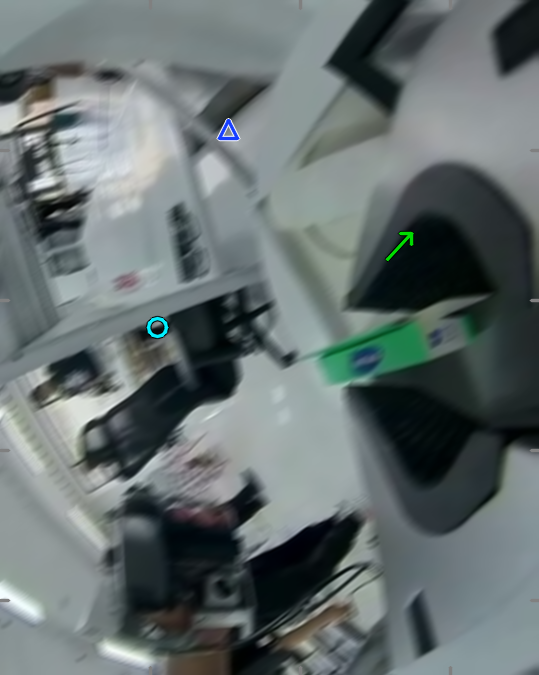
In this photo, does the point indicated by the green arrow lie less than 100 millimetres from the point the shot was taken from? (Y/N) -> Y.
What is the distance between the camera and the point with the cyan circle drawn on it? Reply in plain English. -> 1224 millimetres from the camera.
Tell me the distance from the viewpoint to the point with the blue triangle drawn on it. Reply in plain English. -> It's 819 millimetres away.
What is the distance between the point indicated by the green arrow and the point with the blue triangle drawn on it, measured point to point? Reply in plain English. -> They're about 1114 millimetres apart.
